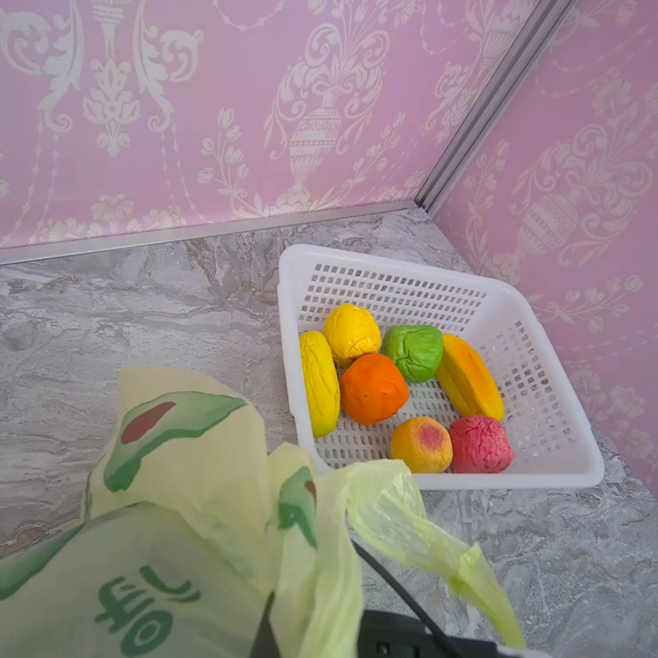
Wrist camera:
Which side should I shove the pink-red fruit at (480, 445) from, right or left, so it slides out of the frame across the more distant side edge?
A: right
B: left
A
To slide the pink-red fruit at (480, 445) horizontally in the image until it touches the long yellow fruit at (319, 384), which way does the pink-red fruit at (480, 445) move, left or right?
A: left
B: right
A
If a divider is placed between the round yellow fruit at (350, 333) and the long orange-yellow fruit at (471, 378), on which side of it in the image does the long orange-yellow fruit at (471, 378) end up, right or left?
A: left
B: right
B
